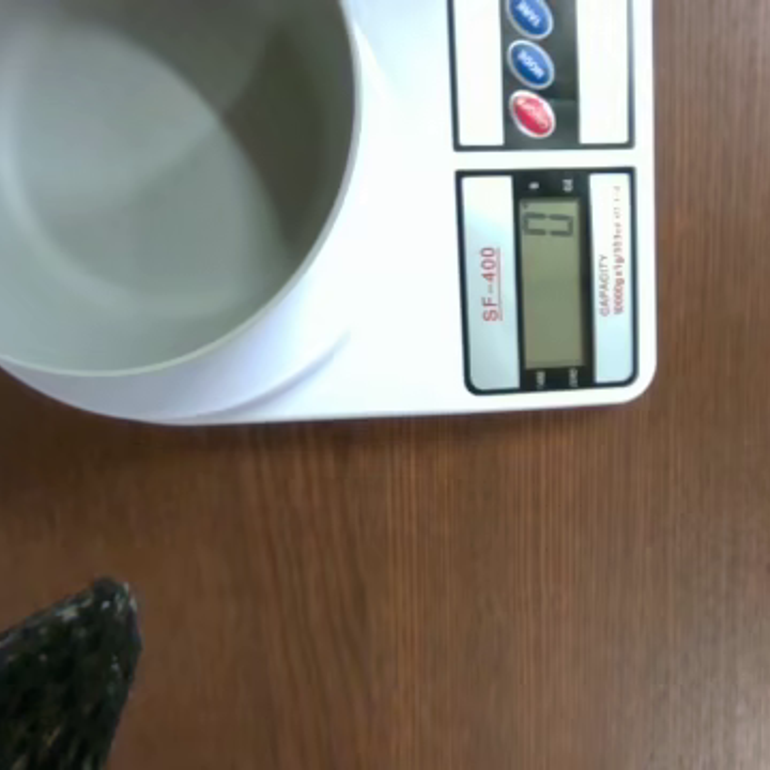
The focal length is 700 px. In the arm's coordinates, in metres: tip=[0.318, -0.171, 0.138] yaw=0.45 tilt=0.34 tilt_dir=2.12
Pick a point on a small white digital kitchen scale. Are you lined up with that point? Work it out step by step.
Small white digital kitchen scale: at (467, 306)
Where the gripper would land: (486, 432)
Offset right in the image ≈ -0.006 m
Offset up in the image ≈ 0.043 m
Image right, in the arm's axes = (cos(yaw), sin(yaw)) = (cos(0.45), sin(0.45)) = (0.900, 0.435)
Image up, in the arm's axes = (-sin(yaw), cos(yaw)) = (-0.435, 0.900)
Move = offset right * image right + offset up * image up = -0.006 * (0.900, 0.435) + 0.043 * (-0.435, 0.900) = (-0.024, 0.036) m
Target = tip + move = (0.318, -0.171) + (-0.024, 0.036) = (0.294, -0.135) m
Length of the move = sqrt((-0.024)^2 + 0.036^2) = 0.043 m
Lined up (within 0.02 m)? 0.043 >= 0.02, so no
